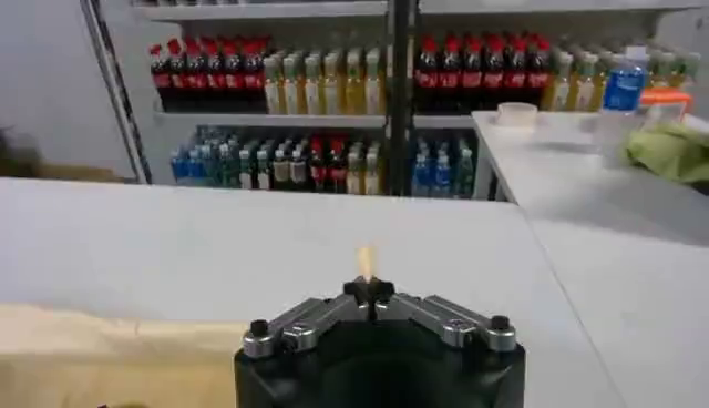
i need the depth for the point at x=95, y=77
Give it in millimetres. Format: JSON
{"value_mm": 1994}
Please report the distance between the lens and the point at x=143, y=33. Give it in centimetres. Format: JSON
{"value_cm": 154.9}
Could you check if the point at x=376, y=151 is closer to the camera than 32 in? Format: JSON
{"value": false}
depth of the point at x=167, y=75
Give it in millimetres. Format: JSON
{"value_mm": 1326}
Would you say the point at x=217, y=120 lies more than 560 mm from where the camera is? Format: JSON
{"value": true}
